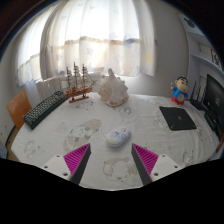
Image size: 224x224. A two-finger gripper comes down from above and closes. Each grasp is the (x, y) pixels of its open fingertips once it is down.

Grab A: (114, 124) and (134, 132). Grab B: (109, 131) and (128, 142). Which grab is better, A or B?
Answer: B

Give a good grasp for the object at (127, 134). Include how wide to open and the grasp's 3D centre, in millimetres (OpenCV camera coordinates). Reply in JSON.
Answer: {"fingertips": [[110, 130], [129, 141]], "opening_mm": 81, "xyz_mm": [27, 88, 308]}

